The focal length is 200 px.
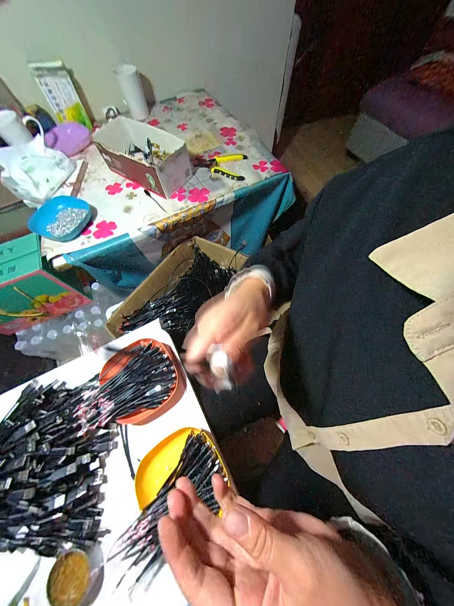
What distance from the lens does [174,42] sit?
0.557 metres

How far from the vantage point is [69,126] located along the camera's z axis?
0.668 m

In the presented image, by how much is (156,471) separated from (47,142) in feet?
3.365

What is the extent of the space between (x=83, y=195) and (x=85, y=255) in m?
0.222

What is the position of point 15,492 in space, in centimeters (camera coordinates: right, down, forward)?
(-31.2, 27.9, 28.9)

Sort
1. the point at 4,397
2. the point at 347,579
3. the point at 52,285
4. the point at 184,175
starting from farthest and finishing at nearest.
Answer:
the point at 52,285 > the point at 184,175 > the point at 4,397 > the point at 347,579

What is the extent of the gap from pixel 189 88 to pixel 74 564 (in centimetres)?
131.0

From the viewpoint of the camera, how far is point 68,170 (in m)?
0.577

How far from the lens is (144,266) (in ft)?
2.213

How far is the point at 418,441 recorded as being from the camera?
164 mm

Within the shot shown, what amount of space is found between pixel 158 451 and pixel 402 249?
44.0cm

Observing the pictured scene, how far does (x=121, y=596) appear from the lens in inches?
11.74

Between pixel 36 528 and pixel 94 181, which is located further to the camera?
pixel 94 181

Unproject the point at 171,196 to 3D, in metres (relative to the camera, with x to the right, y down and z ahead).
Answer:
(-0.162, -0.309, 0.570)

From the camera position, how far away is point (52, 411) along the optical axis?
0.343 m

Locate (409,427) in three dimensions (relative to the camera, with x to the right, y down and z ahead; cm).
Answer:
(15.8, 10.8, 16.9)

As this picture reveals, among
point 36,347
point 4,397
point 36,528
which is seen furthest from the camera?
point 36,347

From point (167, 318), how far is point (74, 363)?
0.240 meters

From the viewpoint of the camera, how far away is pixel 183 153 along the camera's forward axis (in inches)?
20.61

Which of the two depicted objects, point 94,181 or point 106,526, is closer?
point 106,526

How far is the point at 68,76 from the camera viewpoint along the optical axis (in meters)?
0.583

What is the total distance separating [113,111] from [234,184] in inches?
21.66

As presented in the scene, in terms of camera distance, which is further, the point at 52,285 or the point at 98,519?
the point at 52,285
